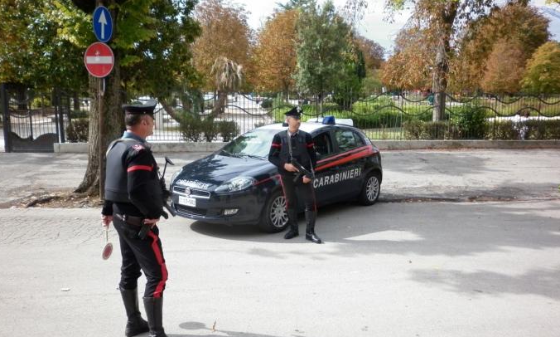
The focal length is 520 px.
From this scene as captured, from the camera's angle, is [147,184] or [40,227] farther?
[40,227]

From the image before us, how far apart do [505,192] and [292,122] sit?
6.00m

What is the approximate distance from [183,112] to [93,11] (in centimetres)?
769

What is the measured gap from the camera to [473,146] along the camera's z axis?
57.3ft

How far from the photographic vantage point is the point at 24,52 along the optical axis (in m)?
15.2

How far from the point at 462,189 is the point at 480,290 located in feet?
19.8

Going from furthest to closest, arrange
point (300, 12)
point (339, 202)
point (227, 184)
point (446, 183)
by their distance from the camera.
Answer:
1. point (300, 12)
2. point (446, 183)
3. point (339, 202)
4. point (227, 184)

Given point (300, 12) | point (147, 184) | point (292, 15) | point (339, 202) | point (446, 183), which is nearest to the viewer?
point (147, 184)

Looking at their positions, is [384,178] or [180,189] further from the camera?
[384,178]

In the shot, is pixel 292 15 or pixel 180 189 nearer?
pixel 180 189

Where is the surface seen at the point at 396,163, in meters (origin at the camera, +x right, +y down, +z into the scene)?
(3.21, -0.13, 14.14)

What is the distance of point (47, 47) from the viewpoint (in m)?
14.0

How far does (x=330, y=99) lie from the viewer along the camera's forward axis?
1883cm

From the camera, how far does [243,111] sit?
680 inches

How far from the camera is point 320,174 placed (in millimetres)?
7929

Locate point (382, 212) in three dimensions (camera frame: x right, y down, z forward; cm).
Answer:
(175, 74, 878)

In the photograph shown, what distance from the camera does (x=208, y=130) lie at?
16.8 meters

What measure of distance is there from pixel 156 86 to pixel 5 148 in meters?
5.11

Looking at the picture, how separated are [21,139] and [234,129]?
6411 mm

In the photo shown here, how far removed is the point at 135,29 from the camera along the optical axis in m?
8.84

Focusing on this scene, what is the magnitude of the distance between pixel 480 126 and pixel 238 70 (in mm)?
12511

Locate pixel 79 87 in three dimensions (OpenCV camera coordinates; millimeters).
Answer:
(-5713, -2298, 14808)

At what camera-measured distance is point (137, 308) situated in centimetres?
412
